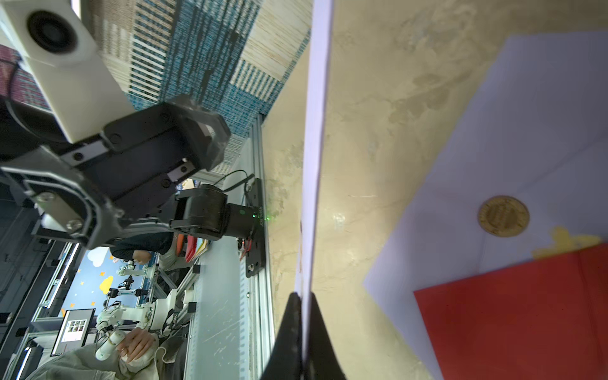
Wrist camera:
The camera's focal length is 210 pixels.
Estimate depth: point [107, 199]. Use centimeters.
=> Approx. 13.1 cm
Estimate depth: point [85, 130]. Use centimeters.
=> Approx. 14.1 cm
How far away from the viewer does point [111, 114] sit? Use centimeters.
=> Approx. 15.2 cm
